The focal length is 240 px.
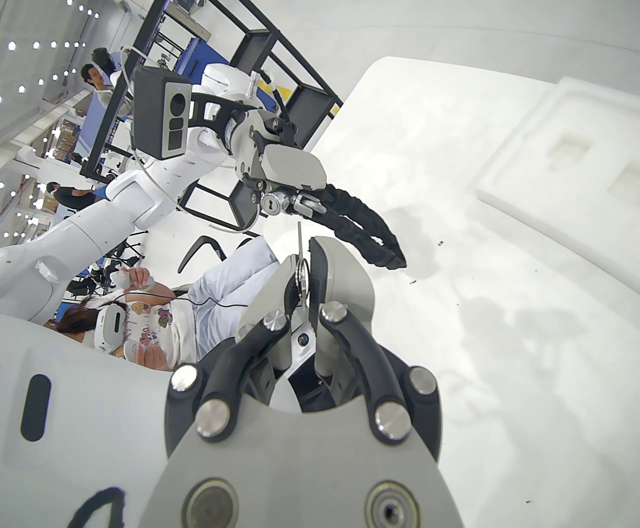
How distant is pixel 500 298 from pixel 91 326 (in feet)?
3.563

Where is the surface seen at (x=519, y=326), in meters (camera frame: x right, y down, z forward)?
(0.294, 0.103, 0.317)

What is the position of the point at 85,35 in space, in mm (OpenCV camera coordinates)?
(-4379, -4229, 3992)

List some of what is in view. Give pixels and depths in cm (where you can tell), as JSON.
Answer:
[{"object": "lock", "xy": [273, 202], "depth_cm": 20.4}, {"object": "key", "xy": [299, 234]}]

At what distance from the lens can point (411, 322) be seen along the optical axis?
1.363 ft

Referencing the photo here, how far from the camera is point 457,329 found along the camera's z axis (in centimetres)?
36.7

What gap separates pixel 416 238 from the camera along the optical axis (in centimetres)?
44.7

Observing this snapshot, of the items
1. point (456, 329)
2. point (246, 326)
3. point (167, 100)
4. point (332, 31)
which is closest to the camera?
point (246, 326)

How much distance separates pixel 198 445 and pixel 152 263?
4.319 meters

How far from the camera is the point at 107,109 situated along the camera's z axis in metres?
0.703

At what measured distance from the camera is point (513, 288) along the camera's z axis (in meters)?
0.332

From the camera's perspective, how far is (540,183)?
312mm

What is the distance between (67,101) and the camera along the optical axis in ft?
13.902

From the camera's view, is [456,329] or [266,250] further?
[266,250]

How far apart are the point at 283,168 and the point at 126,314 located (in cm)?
88.8

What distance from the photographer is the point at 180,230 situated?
317.6 cm

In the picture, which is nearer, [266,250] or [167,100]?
[167,100]

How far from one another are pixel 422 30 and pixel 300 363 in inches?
72.84
